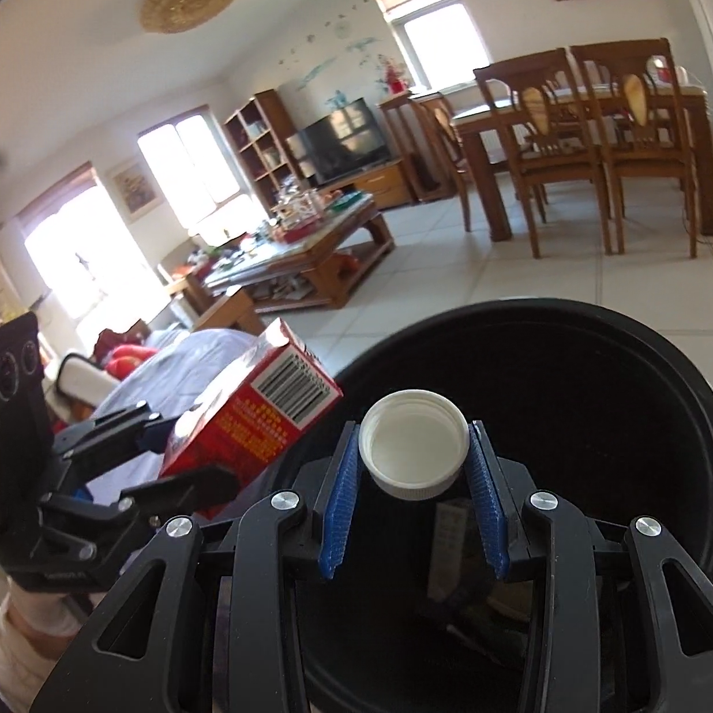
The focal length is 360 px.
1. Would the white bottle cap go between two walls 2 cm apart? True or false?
False
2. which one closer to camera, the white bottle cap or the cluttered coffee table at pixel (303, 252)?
The white bottle cap
